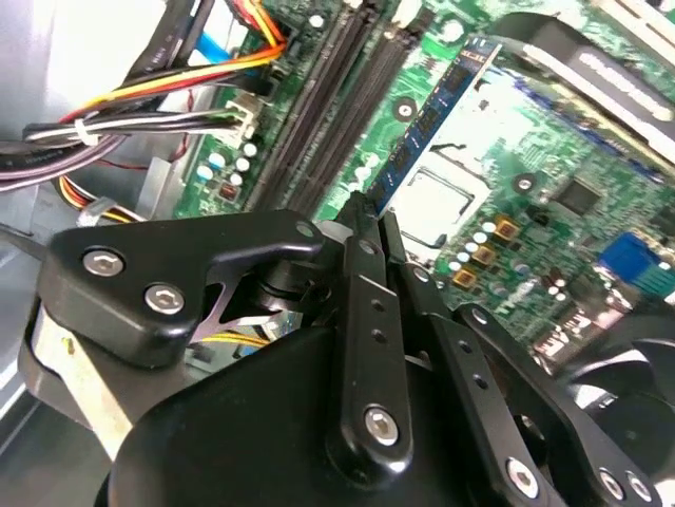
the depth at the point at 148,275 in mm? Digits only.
77
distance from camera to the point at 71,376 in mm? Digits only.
74
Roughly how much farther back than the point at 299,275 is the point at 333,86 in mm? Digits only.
76
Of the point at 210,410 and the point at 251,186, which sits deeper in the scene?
point at 251,186
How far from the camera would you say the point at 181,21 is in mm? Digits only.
136
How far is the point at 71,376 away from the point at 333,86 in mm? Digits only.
158
